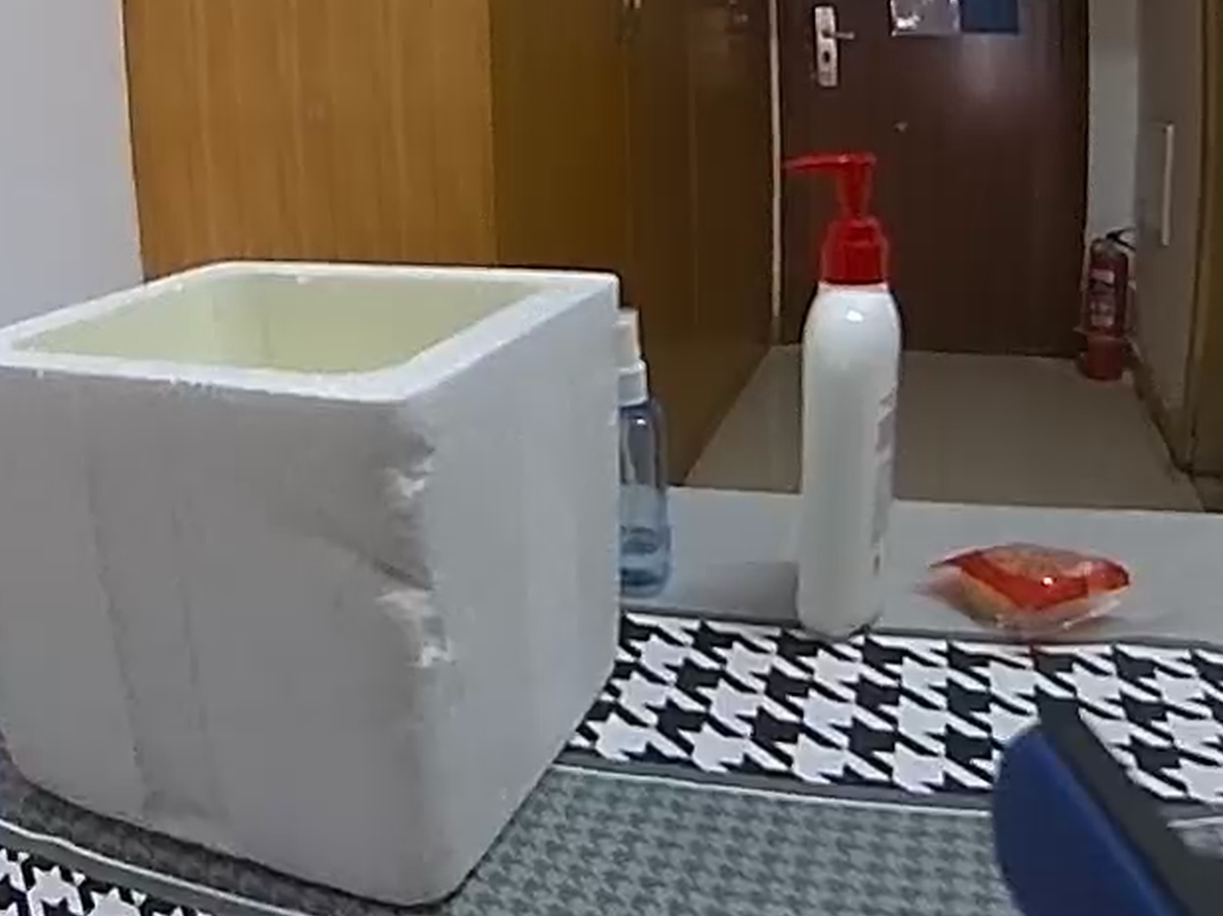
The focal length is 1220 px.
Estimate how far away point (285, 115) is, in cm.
168.0
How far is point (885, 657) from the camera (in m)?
0.472
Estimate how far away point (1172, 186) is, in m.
2.884
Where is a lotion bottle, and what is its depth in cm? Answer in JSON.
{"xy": [855, 335], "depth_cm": 46.9}
